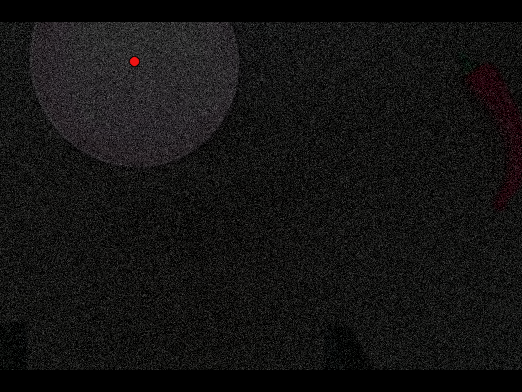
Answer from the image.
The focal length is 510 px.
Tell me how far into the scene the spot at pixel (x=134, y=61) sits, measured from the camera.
I'd say 494 millimetres.

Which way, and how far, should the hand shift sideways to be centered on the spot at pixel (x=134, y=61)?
Around 62 millimetres left.

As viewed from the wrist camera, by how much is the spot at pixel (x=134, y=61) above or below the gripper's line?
The spot at pixel (x=134, y=61) is 114 millimetres up.

